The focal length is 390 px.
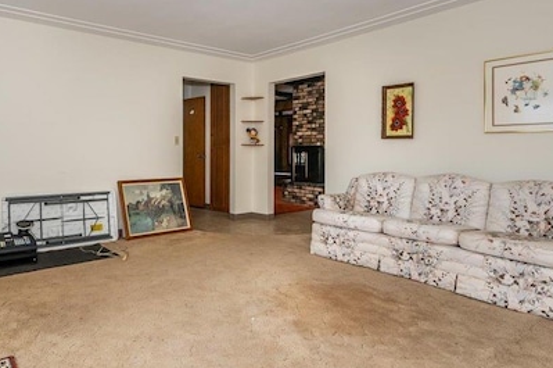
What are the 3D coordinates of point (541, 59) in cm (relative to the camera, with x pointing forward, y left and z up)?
(394, -239, 117)

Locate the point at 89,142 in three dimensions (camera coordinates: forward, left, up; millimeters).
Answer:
(4788, 2453, 543)

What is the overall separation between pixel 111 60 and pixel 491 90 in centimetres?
445

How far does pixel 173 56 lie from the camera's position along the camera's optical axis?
559 cm

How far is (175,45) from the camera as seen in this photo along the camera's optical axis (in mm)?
5388

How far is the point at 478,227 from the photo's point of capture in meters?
3.95

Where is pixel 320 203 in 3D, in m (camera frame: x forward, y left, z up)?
(4.58, -0.47, -0.20)

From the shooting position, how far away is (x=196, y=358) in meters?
2.22

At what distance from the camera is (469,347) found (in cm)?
262

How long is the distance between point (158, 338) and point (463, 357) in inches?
69.7

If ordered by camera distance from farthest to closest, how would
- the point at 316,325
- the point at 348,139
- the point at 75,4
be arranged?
the point at 348,139
the point at 75,4
the point at 316,325

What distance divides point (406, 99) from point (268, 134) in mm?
2406

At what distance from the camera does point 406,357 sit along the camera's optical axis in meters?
2.42

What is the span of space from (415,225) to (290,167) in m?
5.96

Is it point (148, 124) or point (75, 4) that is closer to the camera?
point (75, 4)

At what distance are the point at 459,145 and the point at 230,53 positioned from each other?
3.48m

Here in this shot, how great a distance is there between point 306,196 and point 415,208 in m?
3.91

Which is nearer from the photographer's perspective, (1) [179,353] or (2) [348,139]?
(1) [179,353]

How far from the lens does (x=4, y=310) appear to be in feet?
8.70

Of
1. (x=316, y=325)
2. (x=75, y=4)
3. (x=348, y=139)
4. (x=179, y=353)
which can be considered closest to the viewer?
(x=179, y=353)

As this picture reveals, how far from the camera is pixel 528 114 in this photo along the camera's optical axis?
4051mm

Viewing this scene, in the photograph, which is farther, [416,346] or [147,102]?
[147,102]

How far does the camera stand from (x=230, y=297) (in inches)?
124
